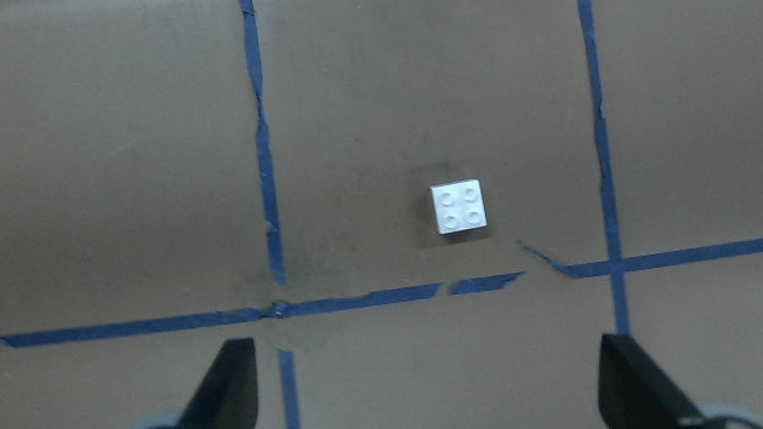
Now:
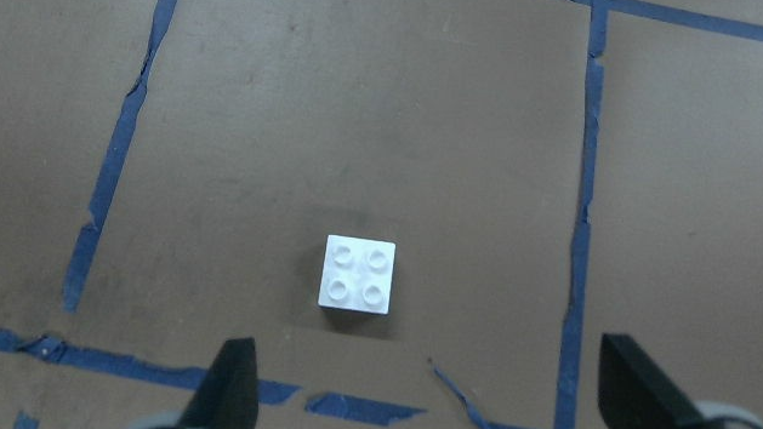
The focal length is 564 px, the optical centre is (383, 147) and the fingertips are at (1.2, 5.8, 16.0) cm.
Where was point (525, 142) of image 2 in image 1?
[545, 74]
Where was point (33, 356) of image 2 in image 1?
[271, 318]
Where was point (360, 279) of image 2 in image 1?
[462, 209]
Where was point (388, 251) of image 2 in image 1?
[475, 186]
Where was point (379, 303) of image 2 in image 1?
[479, 221]
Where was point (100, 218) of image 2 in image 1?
[275, 223]
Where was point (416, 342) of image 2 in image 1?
[507, 233]
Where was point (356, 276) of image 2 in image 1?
[459, 209]
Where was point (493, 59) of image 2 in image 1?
[505, 17]
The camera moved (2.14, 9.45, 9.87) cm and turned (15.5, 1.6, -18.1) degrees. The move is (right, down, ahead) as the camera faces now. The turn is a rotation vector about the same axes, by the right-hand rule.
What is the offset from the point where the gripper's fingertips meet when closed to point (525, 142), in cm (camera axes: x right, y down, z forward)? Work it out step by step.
In image 1: (545, 74)
Lens distortion: small
Without the rotation = (545, 74) rotated by (-15.5, -1.6, 18.1) degrees = (521, 277)
Disparity in y = 277 - 142 = 135 px
Pixels from centre = 277 - 147 = 130 px
Depth = (focal length * move down - pixels from centre * move ahead) / disparity = (564 * 9.45 - 130 * 9.87) / 135 = (5329.8 - 1283.1) / 135 = 4046.7 / 135 = 30.0 cm
Right of the camera = (x - centre x) * depth / focal length = (525 - 383) * 30.0 / 564 = 7.6 cm
Down from the camera = (y - centre y) * depth / focal length = (142 - 147) * 30.0 / 564 = -0.3 cm
Offset = (right, down, depth) - fingertips = (7.6, -0.3, 30.0) - (1.2, 5.8, 16.0) = (6.4, -6.1, 14.0) cm
Would the fingertips close on that exact spot? no
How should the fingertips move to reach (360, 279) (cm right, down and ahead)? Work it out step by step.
In image 1: (462, 209)
Lens distortion: small
Without the rotation = (462, 209) rotated by (-15.5, -1.6, 18.1) degrees = (401, 391)
Disparity in y = 391 - 279 = 112 px
Pixels from centre = 391 - 147 = 244 px
Depth = (focal length * move down - pixels from centre * move ahead) / disparity = (564 * 9.45 - 244 * 9.87) / 112 = (5329.8 - 2408.28) / 112 = 2921.52 / 112 = 26.1 cm
Right of the camera = (x - centre x) * depth / focal length = (360 - 383) * 26.1 / 564 = -1.1 cm
Down from the camera = (y - centre y) * depth / focal length = (279 - 147) * 26.1 / 564 = 6.1 cm
Offset = (right, down, depth) - fingertips = (-1.1, 6.1, 26.1) - (1.2, 5.8, 16.0) = (-2.3, 0.3, 10.1) cm
Would the fingertips close on that exact spot? no
